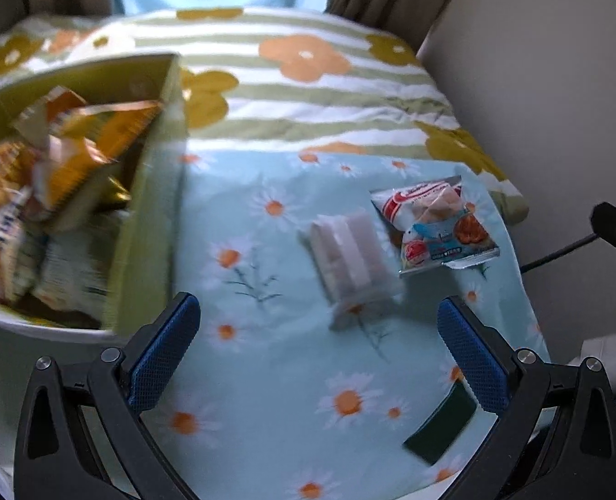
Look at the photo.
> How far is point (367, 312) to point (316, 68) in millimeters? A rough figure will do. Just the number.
736
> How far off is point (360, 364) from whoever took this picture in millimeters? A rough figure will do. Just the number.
257
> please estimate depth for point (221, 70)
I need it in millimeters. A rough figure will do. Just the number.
632
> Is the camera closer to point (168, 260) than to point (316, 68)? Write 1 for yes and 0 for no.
1
